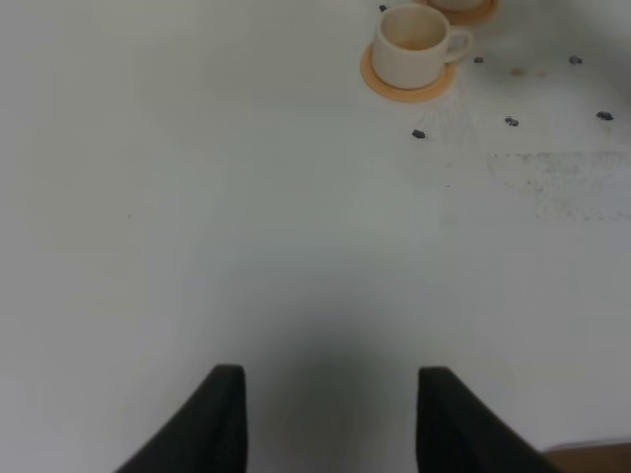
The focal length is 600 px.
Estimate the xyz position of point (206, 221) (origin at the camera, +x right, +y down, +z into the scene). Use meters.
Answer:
(-0.077, -0.013, 0.403)

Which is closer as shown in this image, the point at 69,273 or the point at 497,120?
the point at 69,273

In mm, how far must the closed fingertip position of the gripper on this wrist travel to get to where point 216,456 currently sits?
36

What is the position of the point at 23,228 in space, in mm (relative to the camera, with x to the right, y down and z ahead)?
(-195, -8, 395)

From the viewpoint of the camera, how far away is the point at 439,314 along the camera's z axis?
1.215 ft

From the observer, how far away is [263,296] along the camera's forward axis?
1.226ft

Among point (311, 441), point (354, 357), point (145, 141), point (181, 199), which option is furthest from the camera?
point (145, 141)

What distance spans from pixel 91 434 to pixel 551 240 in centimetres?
30.6

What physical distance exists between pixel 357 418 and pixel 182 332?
0.376ft

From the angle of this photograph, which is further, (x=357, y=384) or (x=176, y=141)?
(x=176, y=141)

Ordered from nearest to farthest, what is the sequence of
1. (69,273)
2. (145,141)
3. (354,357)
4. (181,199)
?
1. (354,357)
2. (69,273)
3. (181,199)
4. (145,141)

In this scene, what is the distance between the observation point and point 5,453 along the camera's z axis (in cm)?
31.8

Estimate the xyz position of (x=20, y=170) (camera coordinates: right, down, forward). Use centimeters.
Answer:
(-20.9, -4.8, 42.1)

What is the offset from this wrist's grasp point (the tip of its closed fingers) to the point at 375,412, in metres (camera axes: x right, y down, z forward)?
(0.027, 0.067, 0.213)

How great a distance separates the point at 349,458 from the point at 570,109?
0.318 meters

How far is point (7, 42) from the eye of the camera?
49.1 cm

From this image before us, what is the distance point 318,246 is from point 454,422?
30.1 centimetres

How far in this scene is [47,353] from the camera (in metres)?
0.350

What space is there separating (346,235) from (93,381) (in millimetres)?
178

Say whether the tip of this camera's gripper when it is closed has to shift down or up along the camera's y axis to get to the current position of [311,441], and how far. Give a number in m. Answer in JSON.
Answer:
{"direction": "down", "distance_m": 0.080}

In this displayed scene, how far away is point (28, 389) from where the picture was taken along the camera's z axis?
33.7 cm

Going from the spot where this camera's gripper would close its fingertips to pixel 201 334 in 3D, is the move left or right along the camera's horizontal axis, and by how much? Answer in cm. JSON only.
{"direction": "left", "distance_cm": 7.5}

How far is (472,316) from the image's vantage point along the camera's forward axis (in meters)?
0.370

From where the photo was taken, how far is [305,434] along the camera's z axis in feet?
1.080

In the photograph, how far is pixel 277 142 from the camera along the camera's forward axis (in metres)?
0.443

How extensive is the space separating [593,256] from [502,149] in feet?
0.335

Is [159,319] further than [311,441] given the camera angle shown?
Yes
